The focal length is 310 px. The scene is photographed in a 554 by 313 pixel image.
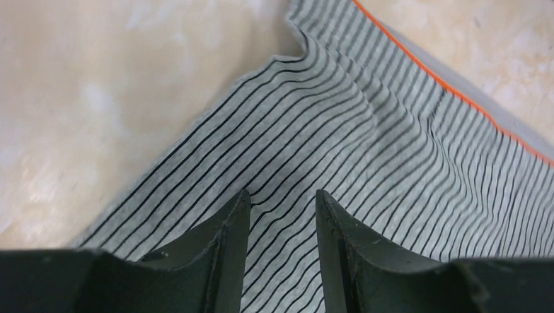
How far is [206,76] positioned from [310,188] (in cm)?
7.7

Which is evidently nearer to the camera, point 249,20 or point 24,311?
point 24,311

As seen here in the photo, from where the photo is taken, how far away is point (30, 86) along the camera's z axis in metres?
0.128

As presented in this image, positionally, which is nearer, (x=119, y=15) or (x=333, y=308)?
(x=333, y=308)

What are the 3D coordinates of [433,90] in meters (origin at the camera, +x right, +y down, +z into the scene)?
(0.094, -0.040, 0.182)

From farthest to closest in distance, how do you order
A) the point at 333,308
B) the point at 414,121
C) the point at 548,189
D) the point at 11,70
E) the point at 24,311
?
the point at 548,189, the point at 414,121, the point at 11,70, the point at 333,308, the point at 24,311

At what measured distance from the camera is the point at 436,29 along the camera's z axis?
0.594ft

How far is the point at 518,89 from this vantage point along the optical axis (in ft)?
0.662

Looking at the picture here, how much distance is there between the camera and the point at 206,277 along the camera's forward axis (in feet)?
0.222

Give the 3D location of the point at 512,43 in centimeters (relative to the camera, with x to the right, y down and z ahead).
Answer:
(15.6, -7.5, 19.8)

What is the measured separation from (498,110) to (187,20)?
199mm

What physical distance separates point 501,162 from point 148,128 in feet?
0.720

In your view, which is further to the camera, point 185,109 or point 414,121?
point 414,121

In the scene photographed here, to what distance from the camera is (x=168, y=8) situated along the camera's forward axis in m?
0.140

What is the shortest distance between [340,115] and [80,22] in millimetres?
128

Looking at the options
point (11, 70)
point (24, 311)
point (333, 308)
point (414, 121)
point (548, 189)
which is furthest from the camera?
point (548, 189)

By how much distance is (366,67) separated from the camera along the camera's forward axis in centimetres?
16.9

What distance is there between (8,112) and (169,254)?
10.6 cm

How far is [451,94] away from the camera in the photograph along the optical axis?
186mm

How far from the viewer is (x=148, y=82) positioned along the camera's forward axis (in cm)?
14.0

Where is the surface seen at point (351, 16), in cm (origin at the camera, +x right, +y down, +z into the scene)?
(4.1, -7.6, 16.5)

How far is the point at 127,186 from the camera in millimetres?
140
